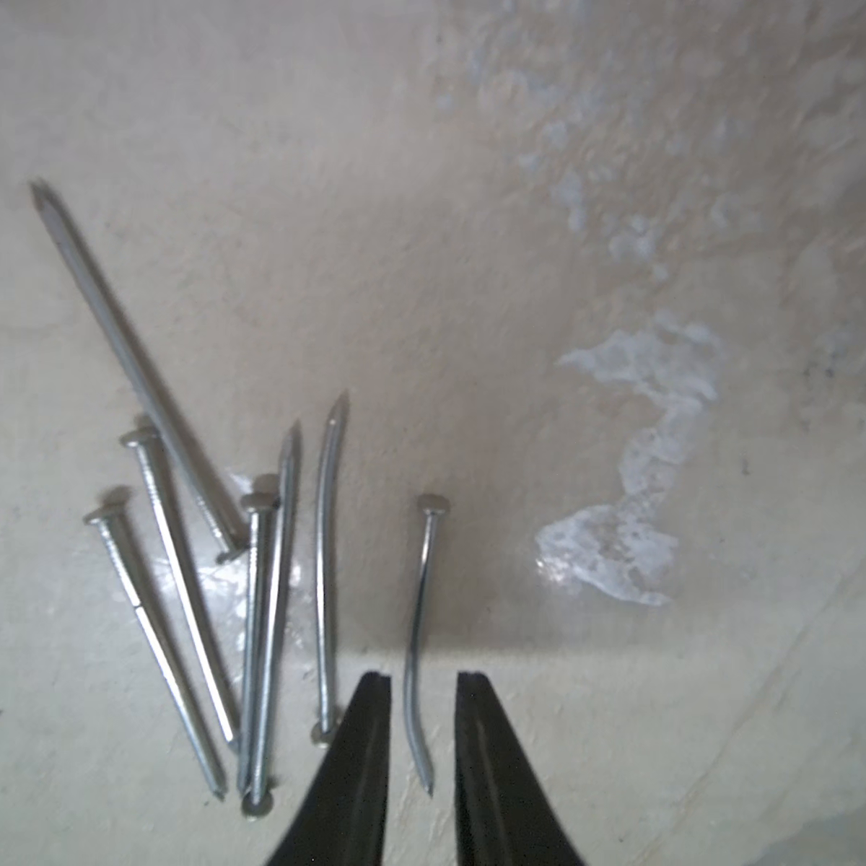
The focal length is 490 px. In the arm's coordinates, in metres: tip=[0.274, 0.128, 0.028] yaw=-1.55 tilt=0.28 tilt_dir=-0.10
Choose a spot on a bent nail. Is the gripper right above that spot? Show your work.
Bent nail: pixel (426, 585)
Spot straight below the gripper: (422, 646)
Error right in the picture ~ 0.000 m
Error up in the picture ~ 0.015 m
Picture right, in the arm's axes = (cos(yaw), sin(yaw)) = (cos(-1.55), sin(-1.55)) = (0.021, -1.000)
Picture up, in the arm's axes = (-sin(yaw), cos(yaw)) = (1.000, 0.021)
Move = error right * picture right + error up * picture up = 0.000 * (0.021, -1.000) + 0.015 * (1.000, 0.021) = (0.015, 0.000) m
New position = tip + move = (0.274, 0.128) + (0.015, 0.000) = (0.289, 0.128) m
Length of the move = sqrt(0.015**2 + 0.000**2) = 0.015 m
Lined up (within 0.02 m)? 0.015 < 0.02, so yes
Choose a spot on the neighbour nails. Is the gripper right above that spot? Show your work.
Neighbour nails: pixel (273, 624)
Spot straight below the gripper: (422, 646)
Error right in the picture ~ -0.034 m
Error up in the picture ~ 0.007 m
Picture right, in the arm's axes = (cos(yaw), sin(yaw)) = (cos(-1.55), sin(-1.55)) = (0.021, -1.000)
Picture up, in the arm's axes = (-sin(yaw), cos(yaw)) = (1.000, 0.021)
Move = error right * picture right + error up * picture up = -0.034 * (0.021, -1.000) + 0.007 * (1.000, 0.021) = (0.006, 0.034) m
New position = tip + move = (0.274, 0.128) + (0.006, 0.034) = (0.280, 0.162) m
Length of the move = sqrt(0.006**2 + 0.034**2) = 0.035 m
Lined up (within 0.02 m)? 0.035 >= 0.02, so no
